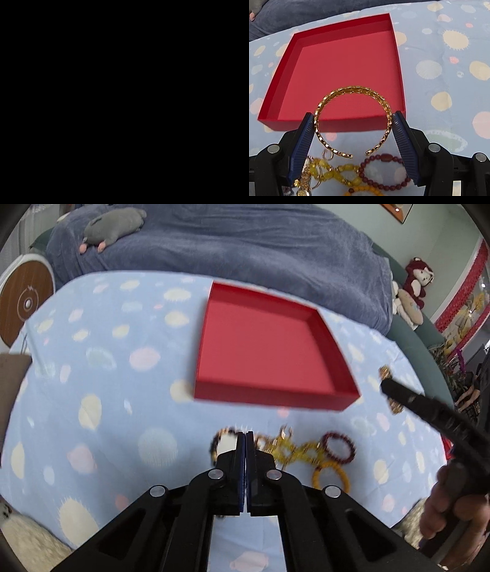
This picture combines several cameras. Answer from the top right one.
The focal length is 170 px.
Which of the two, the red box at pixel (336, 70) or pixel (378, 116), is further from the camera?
the red box at pixel (336, 70)

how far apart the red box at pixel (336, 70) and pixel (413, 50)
16.1 cm

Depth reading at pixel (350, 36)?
37.8 cm

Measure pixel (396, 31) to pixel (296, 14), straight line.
73.2 cm

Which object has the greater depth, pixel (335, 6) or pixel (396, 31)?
pixel (335, 6)

